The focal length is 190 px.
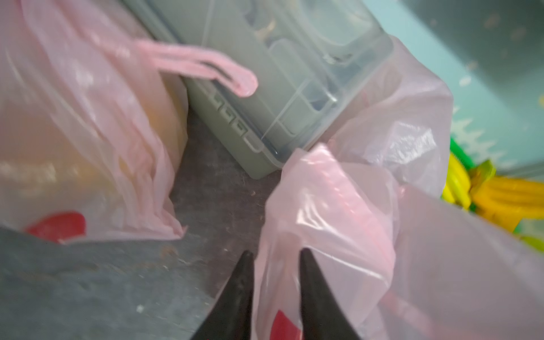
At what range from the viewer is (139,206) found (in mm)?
172

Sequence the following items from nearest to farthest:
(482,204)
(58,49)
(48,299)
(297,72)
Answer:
(58,49) → (297,72) → (48,299) → (482,204)

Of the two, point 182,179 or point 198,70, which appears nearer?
point 198,70

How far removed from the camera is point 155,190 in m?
0.17

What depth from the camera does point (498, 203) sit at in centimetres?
49.6

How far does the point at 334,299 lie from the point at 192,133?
0.31 metres

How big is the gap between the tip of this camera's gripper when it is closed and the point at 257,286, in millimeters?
15

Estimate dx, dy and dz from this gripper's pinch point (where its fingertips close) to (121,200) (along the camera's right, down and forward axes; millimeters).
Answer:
(-132, -22, 68)

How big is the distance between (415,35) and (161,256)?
24.06 inches

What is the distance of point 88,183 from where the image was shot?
14.3 cm

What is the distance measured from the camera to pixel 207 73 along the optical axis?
183mm

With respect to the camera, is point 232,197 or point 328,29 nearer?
point 328,29

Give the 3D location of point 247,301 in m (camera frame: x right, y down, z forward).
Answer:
(-0.011, 0.050, 0.074)

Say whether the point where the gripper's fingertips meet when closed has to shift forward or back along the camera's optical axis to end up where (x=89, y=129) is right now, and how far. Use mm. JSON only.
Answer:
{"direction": "forward", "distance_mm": 33}

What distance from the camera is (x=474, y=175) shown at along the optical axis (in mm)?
537

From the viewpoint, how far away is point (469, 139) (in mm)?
571

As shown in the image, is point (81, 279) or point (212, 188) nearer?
point (81, 279)

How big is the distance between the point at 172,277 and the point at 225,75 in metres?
0.24

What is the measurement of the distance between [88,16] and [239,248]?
272mm

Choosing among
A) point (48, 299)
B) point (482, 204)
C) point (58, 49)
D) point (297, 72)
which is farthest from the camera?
point (482, 204)

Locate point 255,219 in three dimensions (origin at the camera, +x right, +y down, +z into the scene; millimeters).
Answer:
(-31, 83, 311)

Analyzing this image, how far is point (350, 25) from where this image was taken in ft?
0.67

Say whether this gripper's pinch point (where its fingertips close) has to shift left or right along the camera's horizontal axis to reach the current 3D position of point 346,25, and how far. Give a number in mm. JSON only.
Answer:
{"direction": "right", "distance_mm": 75}

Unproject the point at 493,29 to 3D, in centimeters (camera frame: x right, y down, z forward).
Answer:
(43.5, -25.1, 37.5)

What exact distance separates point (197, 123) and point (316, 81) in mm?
235

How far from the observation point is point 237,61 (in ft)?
0.62

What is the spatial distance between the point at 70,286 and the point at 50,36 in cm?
22.7
